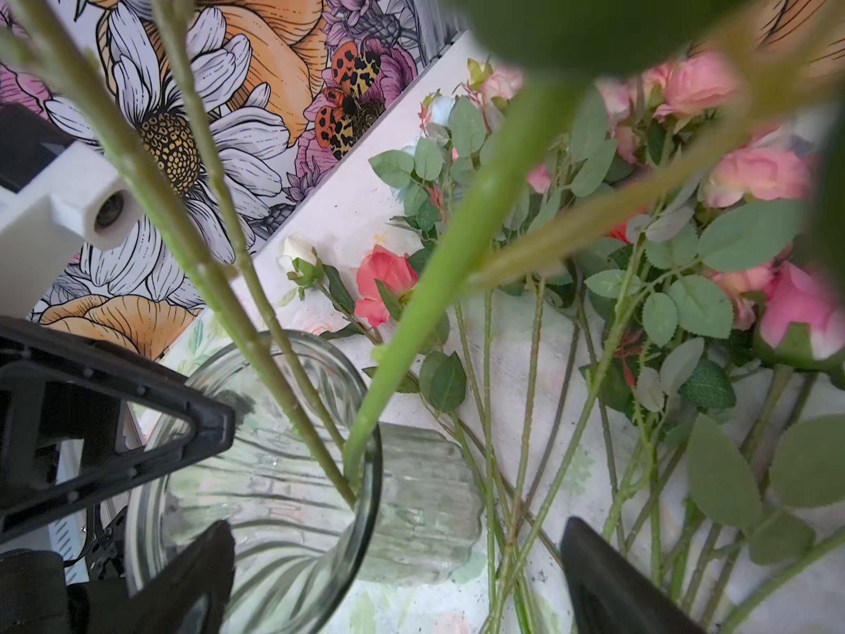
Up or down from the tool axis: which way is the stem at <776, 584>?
Down.

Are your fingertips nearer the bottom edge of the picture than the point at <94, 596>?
No.

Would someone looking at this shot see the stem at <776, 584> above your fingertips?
No.

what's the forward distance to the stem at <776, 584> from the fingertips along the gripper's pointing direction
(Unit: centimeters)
6.3cm.

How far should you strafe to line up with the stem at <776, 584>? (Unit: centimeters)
22.2cm right.

